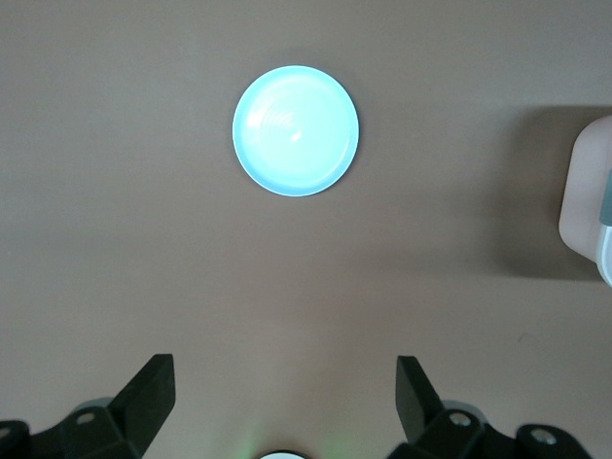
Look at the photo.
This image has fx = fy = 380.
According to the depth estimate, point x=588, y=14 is fifty-one centimetres from the camera.
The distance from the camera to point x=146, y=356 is sixty-seven centimetres.
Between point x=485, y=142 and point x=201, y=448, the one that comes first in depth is point x=485, y=142.
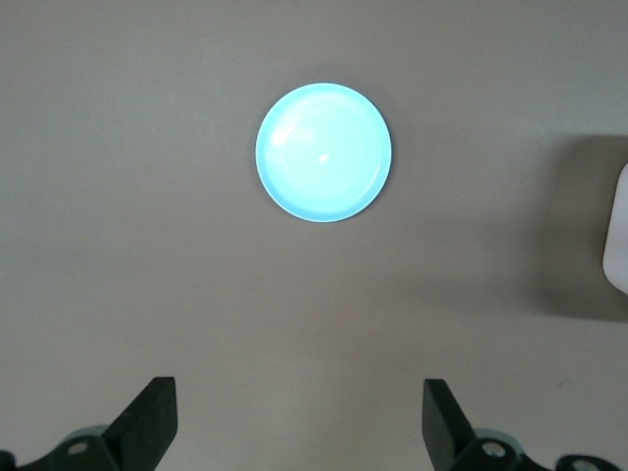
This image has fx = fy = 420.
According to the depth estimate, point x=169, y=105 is sixty-one centimetres from the camera.
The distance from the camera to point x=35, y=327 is sixty-eight centimetres.
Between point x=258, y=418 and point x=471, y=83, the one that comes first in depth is point x=471, y=83.
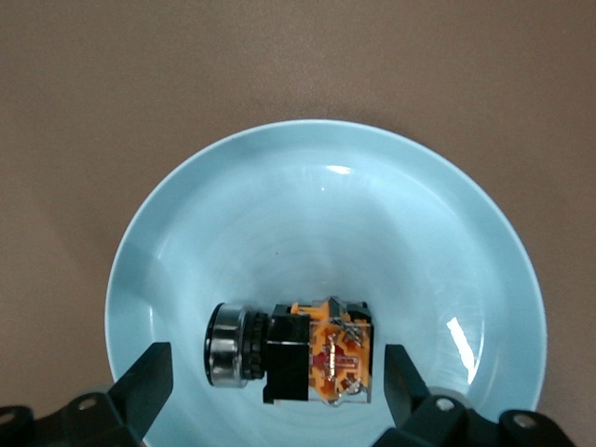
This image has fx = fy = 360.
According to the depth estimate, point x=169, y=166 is seventeen centimetres from the camera.
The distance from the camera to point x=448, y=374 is sixteen centimetres.
